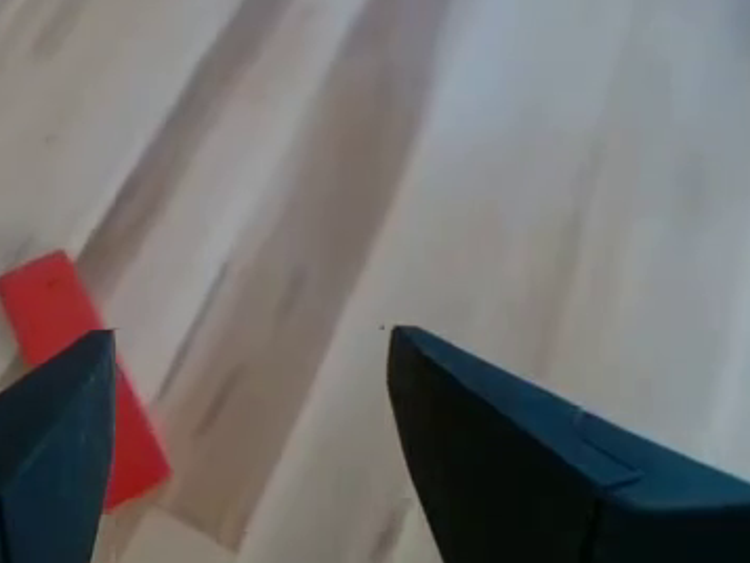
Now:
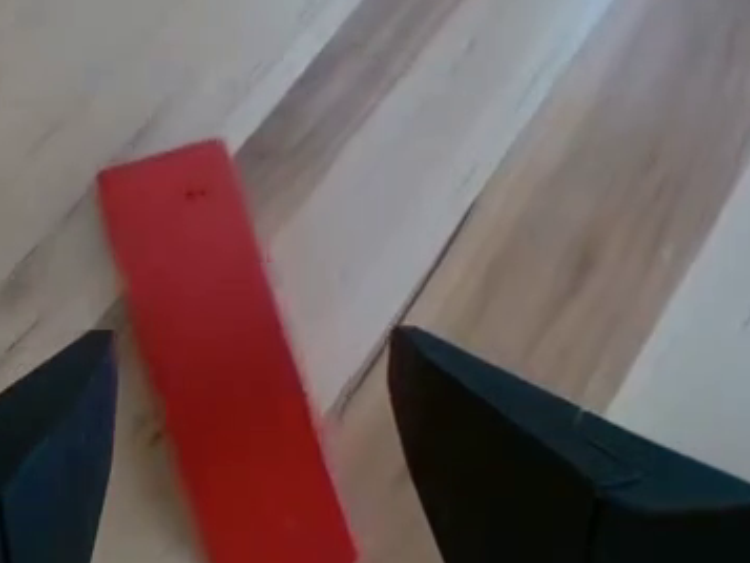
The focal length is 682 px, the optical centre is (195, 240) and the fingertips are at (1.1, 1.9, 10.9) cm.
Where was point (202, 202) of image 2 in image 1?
[57, 287]
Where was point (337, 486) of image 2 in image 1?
[158, 438]
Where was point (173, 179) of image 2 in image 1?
[38, 276]
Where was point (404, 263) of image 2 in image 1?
[186, 308]
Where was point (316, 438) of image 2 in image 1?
[142, 414]
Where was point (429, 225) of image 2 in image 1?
[197, 281]
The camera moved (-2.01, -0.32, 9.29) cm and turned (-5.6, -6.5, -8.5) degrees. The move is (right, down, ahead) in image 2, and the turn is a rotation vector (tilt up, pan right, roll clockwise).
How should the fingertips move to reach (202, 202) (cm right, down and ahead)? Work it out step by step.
Same point in image 1: (57, 287)
Lens distortion: small
Without the rotation = (57, 287) rotated by (5.6, 6.5, 8.5) degrees = (135, 205)
Parallax in x = 135 - 202 = -67 px
Pixels from centre = 135 - 195 = -60 px
Depth = (focal length * move right - pixels from centre * move ahead) / parallax = (682 * (-2.01) - (-60) * 9.29) / (-67) = (-1370.82 - (-557.4)) / (-67) = -813.42 / (-67) = 12.1 cm
Right of the camera = (x - centre x) * depth / focal length = (202 - 195) * 12.1 / 682 = 0.1 cm
Down from the camera = (y - centre y) * depth / focal length = (202 - 240) * 12.1 / 682 = -0.7 cm
Offset = (right, down, depth) - fingertips = (0.1, -0.7, 12.1) - (1.1, 1.9, 10.9) = (-1.0, -2.6, 1.2) cm
Would the fingertips close on that exact spot? no
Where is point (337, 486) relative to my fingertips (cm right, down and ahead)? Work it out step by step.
Same point in image 1: (158, 438)
Lens distortion: small
Without the rotation = (158, 438) rotated by (5.6, 6.5, 8.5) degrees = (212, 366)
Parallax in x = 212 - 337 = -125 px
Pixels from centre = 212 - 195 = 17 px
Depth = (focal length * move right - pixels from centre * move ahead) / parallax = (682 * (-2.01) - 17 * 9.29) / (-125) = (-1370.82 - 157.93) / (-125) = -1528.75 / (-125) = 12.2 cm
Right of the camera = (x - centre x) * depth / focal length = (337 - 195) * 12.2 / 682 = 2.5 cm
Down from the camera = (y - centre y) * depth / focal length = (486 - 240) * 12.2 / 682 = 4.4 cm
Offset = (right, down, depth) - fingertips = (2.5, 4.4, 12.2) - (1.1, 1.9, 10.9) = (1.4, 2.5, 1.3) cm
Would the fingertips close on that exact spot? no
